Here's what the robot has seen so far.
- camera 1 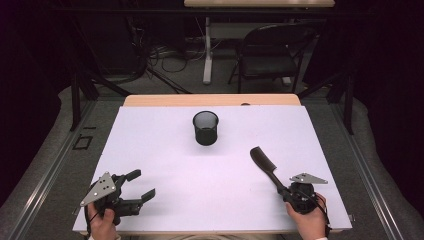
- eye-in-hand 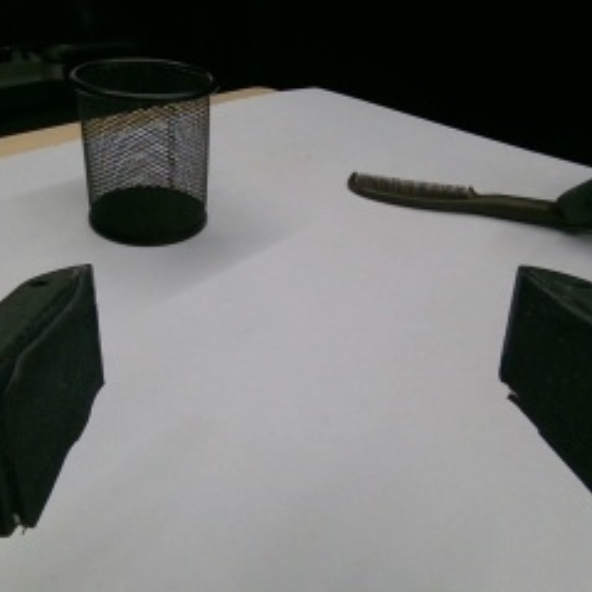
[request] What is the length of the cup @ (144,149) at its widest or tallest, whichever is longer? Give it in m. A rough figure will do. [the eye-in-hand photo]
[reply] 0.13
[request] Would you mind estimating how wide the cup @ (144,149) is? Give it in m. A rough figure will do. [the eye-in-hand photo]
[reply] 0.08
